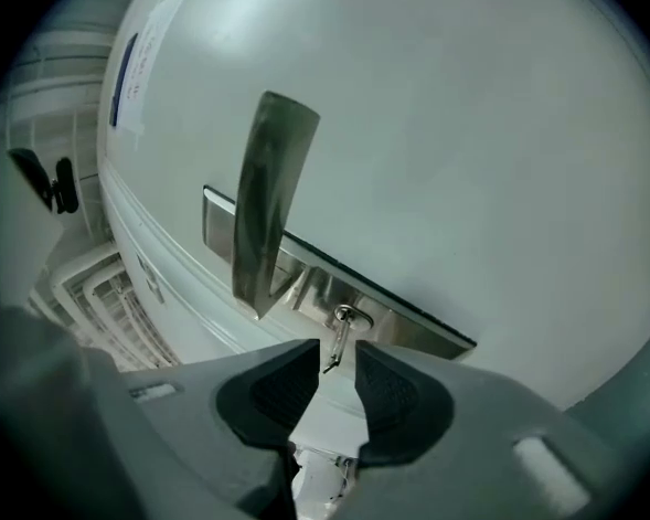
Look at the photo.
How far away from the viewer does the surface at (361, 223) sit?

11.0 cm

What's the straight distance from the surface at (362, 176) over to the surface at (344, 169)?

1.2 cm

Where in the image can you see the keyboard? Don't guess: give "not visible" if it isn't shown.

not visible

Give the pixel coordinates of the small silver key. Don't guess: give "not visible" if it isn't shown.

(343, 329)

